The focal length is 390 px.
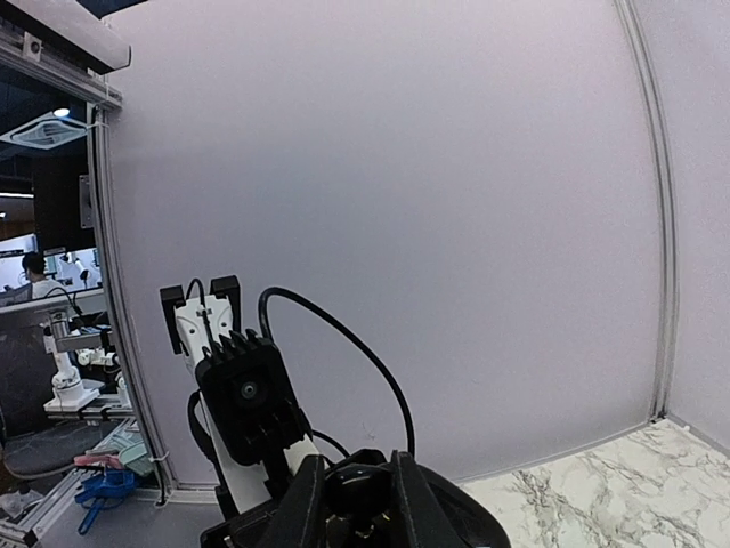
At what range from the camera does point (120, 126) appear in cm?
56.9

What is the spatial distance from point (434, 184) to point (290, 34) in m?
0.343

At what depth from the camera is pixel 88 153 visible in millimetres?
545

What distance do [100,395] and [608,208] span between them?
1485 millimetres

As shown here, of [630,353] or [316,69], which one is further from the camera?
[630,353]

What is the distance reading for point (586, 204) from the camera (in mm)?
609

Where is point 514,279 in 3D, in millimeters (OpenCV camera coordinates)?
(266, 12, 619)

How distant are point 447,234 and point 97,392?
120.4 centimetres

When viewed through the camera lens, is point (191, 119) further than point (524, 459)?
No

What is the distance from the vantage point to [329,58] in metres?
0.568

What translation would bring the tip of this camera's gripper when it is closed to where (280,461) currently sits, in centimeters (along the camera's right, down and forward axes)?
(-4.9, 7.0, 13.6)

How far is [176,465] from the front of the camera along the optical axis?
0.636m

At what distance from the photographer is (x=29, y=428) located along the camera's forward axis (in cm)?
139.7

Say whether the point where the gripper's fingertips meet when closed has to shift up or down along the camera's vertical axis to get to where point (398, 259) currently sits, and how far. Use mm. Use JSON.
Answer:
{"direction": "up", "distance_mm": 71}

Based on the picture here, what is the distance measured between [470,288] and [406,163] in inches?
8.76

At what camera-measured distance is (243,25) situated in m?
0.555

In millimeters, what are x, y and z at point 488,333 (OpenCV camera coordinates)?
(223, 104, 627)

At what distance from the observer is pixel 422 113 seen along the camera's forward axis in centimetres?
58.4

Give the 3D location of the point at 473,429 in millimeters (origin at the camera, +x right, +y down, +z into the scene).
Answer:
(213, 283, 646)

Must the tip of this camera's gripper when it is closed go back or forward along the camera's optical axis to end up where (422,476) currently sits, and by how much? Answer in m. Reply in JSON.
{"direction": "back", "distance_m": 0.017}

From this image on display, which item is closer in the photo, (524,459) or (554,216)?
(554,216)

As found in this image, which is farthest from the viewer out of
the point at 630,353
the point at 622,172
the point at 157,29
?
the point at 630,353

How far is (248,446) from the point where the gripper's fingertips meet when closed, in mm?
155

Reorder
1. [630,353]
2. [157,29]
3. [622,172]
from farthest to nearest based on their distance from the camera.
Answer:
[630,353] → [622,172] → [157,29]

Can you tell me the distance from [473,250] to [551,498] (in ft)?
1.380

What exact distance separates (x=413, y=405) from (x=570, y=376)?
30.6cm

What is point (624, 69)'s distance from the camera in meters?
0.581
